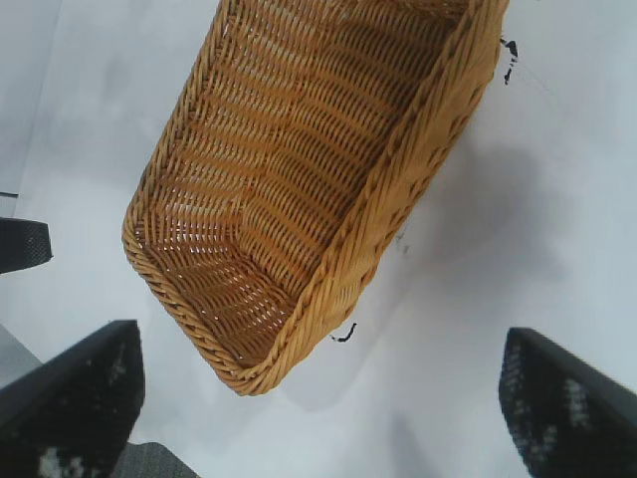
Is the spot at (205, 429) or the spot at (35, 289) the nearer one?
spot at (205, 429)
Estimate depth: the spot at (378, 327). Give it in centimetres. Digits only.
35.1
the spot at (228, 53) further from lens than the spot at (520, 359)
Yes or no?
yes
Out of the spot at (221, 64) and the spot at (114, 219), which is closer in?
spot at (221, 64)
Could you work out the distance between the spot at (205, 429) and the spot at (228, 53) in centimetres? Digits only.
30.4
